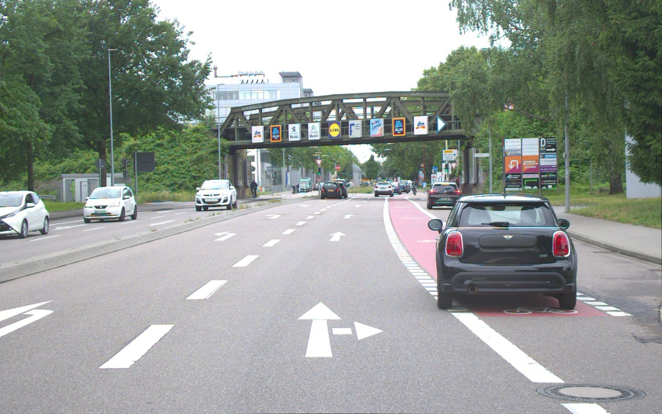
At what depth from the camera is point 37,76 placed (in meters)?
72.1

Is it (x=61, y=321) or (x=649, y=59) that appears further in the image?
(x=649, y=59)

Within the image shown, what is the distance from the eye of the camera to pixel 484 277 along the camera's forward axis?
1346 centimetres

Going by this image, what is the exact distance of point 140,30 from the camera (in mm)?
78646

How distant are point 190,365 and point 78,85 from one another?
6334cm

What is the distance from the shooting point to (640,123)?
37.9 meters

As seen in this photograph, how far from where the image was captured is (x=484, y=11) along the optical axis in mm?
65886

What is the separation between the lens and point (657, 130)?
36.9m

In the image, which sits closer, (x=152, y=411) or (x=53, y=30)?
(x=152, y=411)

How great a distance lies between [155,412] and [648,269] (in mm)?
14966

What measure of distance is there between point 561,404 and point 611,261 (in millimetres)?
15610

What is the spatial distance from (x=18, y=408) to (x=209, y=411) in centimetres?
129

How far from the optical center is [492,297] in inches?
532

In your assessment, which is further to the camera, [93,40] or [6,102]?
[93,40]

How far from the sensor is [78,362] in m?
10.1

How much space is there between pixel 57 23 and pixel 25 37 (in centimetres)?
280

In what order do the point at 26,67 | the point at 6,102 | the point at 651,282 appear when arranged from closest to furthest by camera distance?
the point at 651,282
the point at 6,102
the point at 26,67

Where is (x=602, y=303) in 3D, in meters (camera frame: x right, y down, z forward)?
(3.51, 1.28, 15.11)

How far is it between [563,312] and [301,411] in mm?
6759

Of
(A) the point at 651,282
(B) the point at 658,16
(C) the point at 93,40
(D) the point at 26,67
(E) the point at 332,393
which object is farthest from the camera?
(C) the point at 93,40

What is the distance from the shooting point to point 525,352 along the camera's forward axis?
10853 mm

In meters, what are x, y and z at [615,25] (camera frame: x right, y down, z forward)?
(9.05, -5.55, 37.23)

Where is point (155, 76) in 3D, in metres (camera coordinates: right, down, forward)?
(-11.63, -8.45, 79.26)
